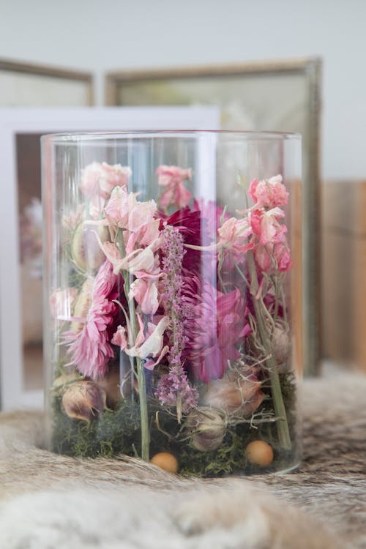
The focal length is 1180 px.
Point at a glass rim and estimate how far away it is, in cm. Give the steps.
Location: (164, 134)
Endpoints: (41, 136), (300, 134)
Apparent size = sqrt((300 - 41)^2 + (136 - 134)^2) = 259 px
True size: about 14.5 cm
Distance = focal length * true size / apparent size = 1180 * 14.5 / 259 = 66.1 cm
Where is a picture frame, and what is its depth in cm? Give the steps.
Location: (255, 112)
Endpoints: (211, 66), (318, 369)
Apparent size = sqrt((318 - 211)^2 + (369 - 66)^2) = 321 px
True size: about 26.7 cm
Distance = focal length * true size / apparent size = 1180 * 26.7 / 321 = 98.1 cm
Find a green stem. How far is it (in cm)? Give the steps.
Location: (138, 361)
Endpoints: (121, 231), (147, 460)
Apparent size = sqrt((147 - 121)^2 + (460 - 231)^2) = 230 px
True size: about 12.5 cm
Distance = focal length * true size / apparent size = 1180 * 12.5 / 230 = 64.1 cm
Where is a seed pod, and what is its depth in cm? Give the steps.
Location: (82, 305)
Endpoints: (75, 333), (90, 277)
Apparent size = sqrt((90 - 75)^2 + (333 - 277)^2) = 58 px
True size: about 3.2 cm
Distance = focal length * true size / apparent size = 1180 * 3.2 / 58 = 65.1 cm
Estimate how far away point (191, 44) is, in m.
1.115
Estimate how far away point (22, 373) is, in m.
0.909
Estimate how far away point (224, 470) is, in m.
0.648
